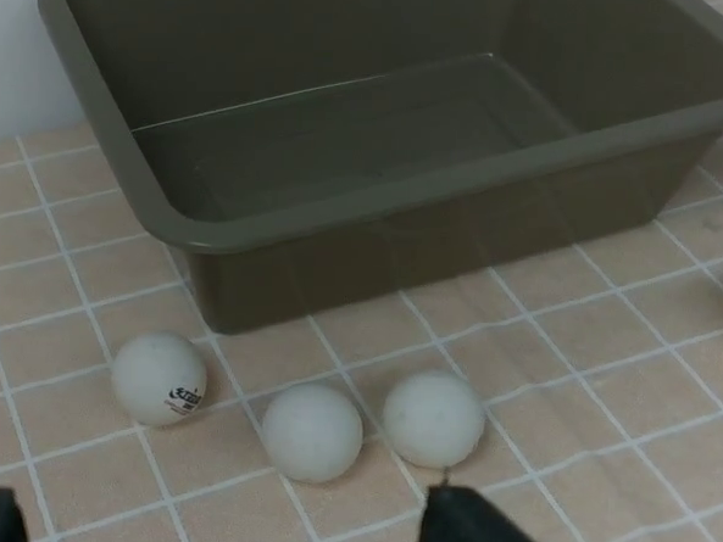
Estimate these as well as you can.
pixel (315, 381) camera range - 491 millimetres
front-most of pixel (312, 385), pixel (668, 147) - pixel (312, 385)
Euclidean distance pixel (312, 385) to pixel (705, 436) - 171 millimetres
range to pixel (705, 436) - 491 millimetres
